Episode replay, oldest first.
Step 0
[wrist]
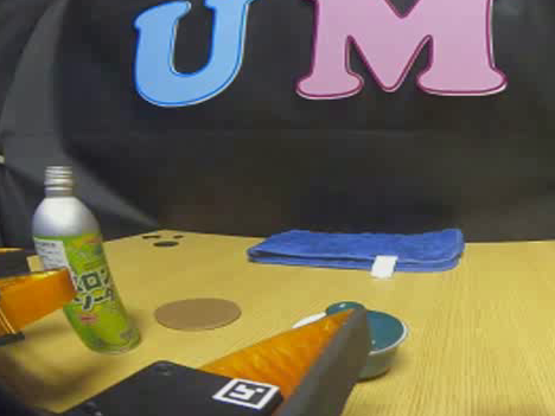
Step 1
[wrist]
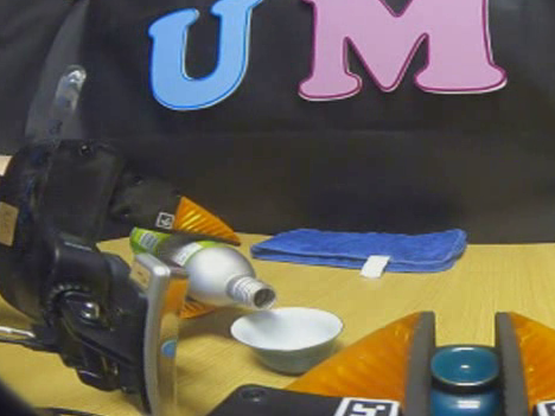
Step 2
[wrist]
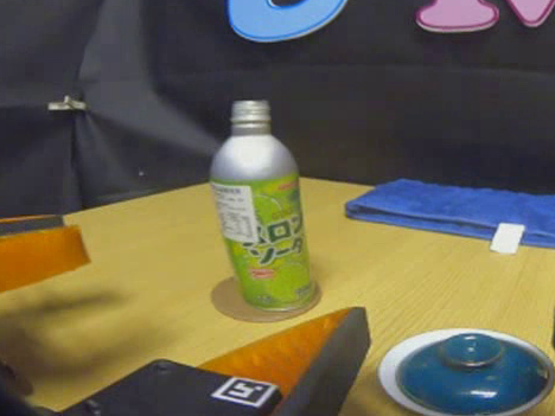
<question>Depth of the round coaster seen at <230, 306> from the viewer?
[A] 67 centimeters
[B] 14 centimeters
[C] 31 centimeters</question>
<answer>[C] 31 centimeters</answer>
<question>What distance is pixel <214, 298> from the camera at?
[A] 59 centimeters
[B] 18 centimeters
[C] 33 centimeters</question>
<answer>[C] 33 centimeters</answer>
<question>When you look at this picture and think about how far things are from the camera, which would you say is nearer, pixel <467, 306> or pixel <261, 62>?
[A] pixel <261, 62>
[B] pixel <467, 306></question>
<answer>[B] pixel <467, 306></answer>
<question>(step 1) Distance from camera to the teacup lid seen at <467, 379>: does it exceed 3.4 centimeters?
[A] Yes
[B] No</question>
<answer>[A] Yes</answer>
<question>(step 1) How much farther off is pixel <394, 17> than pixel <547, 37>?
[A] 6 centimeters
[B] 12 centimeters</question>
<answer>[B] 12 centimeters</answer>
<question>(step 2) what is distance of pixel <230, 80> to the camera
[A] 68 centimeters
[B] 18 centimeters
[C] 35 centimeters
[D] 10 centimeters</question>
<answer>[A] 68 centimeters</answer>
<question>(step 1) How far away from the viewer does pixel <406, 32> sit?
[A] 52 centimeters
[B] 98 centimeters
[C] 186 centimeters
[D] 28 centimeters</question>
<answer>[A] 52 centimeters</answer>
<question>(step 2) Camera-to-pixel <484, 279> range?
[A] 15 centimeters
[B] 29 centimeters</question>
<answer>[B] 29 centimeters</answer>
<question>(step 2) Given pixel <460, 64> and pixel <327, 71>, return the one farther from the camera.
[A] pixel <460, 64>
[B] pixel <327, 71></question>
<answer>[B] pixel <327, 71></answer>
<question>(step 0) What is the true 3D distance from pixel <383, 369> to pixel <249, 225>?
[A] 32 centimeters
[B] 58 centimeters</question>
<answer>[B] 58 centimeters</answer>
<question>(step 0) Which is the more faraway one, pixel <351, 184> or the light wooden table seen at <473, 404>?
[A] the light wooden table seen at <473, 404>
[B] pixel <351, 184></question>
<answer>[B] pixel <351, 184></answer>
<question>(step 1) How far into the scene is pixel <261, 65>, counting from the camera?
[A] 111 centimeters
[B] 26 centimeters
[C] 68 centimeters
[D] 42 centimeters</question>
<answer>[C] 68 centimeters</answer>
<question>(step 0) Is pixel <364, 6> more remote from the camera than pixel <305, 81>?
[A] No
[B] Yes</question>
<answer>[A] No</answer>
